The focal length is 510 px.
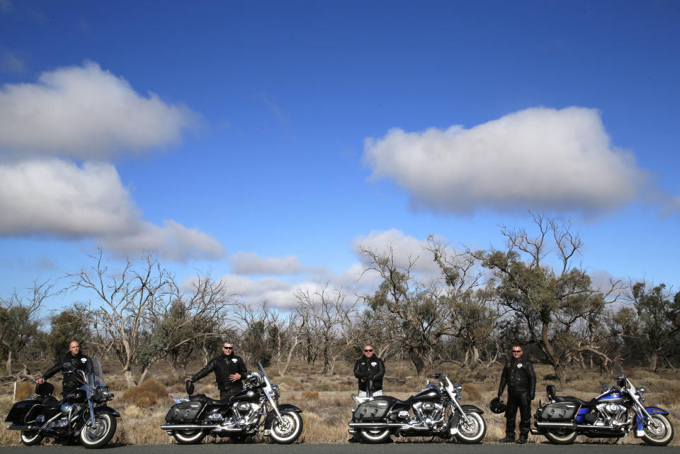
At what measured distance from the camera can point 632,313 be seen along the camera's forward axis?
1668 inches

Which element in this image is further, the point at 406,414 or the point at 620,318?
the point at 620,318

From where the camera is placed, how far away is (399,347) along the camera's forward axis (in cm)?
3359

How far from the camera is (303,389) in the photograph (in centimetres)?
2819

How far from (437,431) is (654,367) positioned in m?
42.8

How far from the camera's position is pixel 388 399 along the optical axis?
973cm

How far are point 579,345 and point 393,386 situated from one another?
12145 millimetres

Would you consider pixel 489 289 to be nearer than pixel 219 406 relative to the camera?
No

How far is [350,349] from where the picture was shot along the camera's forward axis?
43250 mm

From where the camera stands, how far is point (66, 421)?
9016mm

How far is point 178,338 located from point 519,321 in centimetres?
2167

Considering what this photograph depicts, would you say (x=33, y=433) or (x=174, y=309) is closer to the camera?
(x=33, y=433)

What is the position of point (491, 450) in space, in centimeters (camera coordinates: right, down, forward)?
(251, 371, 847)

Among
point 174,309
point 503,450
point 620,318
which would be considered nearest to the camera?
point 503,450

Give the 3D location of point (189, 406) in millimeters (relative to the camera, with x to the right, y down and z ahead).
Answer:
(-2772, 3306, 9398)

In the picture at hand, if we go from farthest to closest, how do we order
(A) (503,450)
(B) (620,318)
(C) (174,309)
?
1. (B) (620,318)
2. (C) (174,309)
3. (A) (503,450)

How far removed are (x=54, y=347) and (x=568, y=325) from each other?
1512 inches

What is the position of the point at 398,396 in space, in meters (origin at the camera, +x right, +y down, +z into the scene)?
(2.51, 7.30, 21.95)

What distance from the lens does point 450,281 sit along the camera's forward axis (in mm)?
33438

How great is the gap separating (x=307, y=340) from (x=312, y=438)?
43035 mm

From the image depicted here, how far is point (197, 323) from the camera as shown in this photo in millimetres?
27453

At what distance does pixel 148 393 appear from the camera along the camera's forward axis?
19.6m

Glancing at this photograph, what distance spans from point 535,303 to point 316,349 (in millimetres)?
29296
